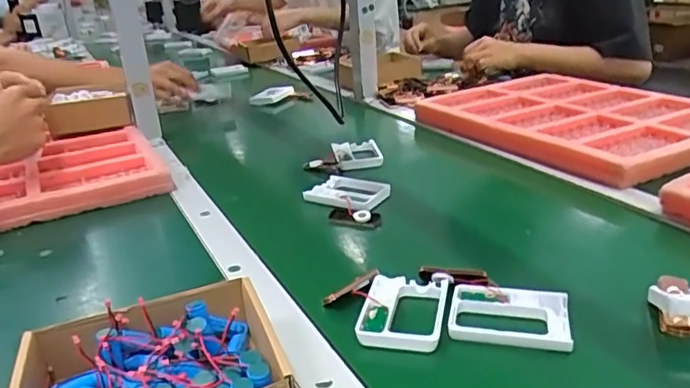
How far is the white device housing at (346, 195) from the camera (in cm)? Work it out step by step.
Endpoints: (303, 191), (380, 204)
Actual size ≈ 10.1 cm
Size in the image = √((380 - 303)² + (204 - 191)²) = 78 px
Focal length ≈ 580 px
Distance from the camera = focal length × actual size / size in the image = 580 × 10.1 / 78 = 75.1 cm
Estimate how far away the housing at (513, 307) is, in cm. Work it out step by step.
Endpoints: (449, 313), (570, 324)
Actual size ≈ 10.2 cm
Size in the image = √((570 - 449)² + (324 - 313)²) = 121 px
Distance from the camera = focal length × actual size / size in the image = 580 × 10.2 / 121 = 48.9 cm
